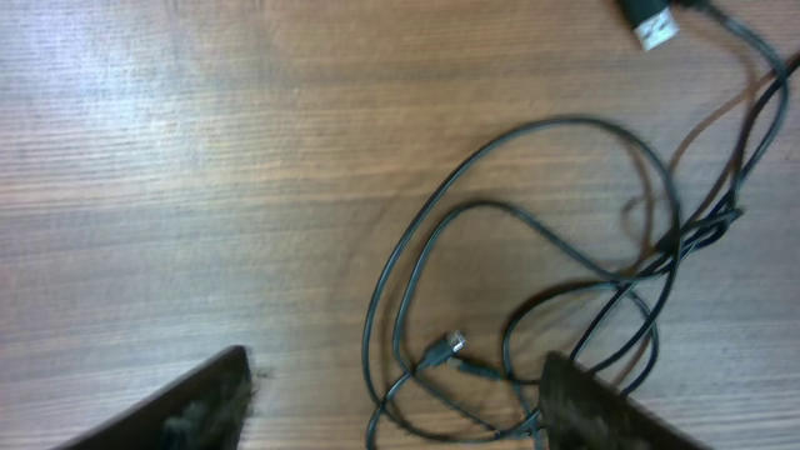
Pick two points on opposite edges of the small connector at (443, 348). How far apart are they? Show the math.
Real size ≈ 2.9 cm
Edge pixels: (418, 369), (461, 335)
Size in the image = √((461 − 418)² + (369 − 335)²) = 55 px
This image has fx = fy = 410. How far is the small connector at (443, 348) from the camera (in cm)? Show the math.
Depth = focal length × real size / size in the image = 410 × 2.9 / 55 = 21.6 cm
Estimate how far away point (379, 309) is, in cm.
20.9
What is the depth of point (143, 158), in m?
0.185
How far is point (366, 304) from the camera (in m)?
0.208
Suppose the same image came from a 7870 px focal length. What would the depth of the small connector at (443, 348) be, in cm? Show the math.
Depth = focal length × real size / size in the image = 7870 × 2.9 / 55 = 415.0 cm
